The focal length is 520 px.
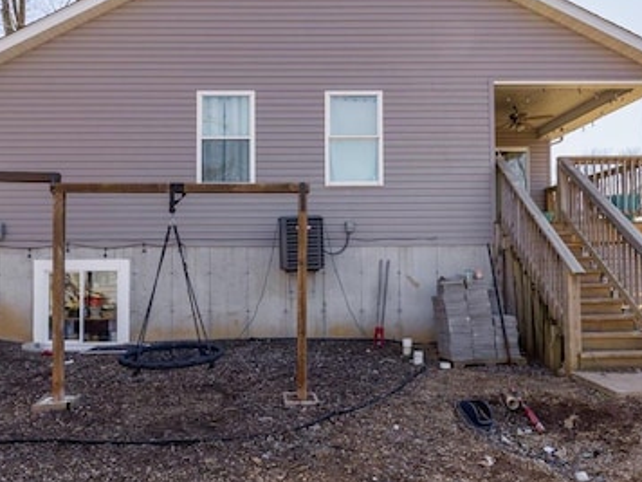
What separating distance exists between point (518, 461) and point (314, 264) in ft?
12.5

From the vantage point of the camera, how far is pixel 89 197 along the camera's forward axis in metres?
7.13

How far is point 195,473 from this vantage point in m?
3.50

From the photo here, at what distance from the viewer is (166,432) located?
4144 millimetres

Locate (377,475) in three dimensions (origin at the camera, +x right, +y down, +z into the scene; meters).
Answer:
(0.39, 1.67, 3.66)

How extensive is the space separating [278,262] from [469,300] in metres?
2.58

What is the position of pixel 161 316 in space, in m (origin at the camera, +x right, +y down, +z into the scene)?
(-2.33, 1.10, 7.19)

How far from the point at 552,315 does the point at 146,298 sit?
5275 millimetres

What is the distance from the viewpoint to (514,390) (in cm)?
532

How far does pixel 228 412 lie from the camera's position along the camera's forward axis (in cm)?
462

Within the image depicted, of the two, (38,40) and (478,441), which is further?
(38,40)

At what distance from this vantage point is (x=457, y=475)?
3740mm

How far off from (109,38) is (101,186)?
12.4 feet

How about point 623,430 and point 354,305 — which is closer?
point 623,430

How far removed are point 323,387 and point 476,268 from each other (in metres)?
3.43

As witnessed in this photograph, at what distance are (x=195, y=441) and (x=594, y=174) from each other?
292 inches

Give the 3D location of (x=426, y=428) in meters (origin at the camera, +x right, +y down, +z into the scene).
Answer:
(0.88, 1.62, 4.49)

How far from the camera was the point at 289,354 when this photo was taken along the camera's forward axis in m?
6.60

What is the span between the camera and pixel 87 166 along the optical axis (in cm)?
713

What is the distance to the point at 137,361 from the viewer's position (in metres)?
5.03

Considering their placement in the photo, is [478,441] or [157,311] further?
[157,311]
